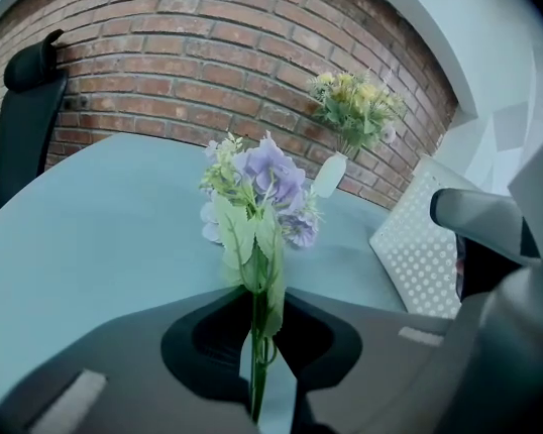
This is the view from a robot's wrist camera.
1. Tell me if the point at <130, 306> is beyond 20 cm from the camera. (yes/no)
No.
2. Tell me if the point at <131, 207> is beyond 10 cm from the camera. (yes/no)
Yes.
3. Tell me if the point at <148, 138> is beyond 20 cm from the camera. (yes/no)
Yes.
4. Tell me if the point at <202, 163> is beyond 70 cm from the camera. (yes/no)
No.
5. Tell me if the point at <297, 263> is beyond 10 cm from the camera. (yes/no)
Yes.
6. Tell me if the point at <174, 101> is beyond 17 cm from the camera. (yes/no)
Yes.
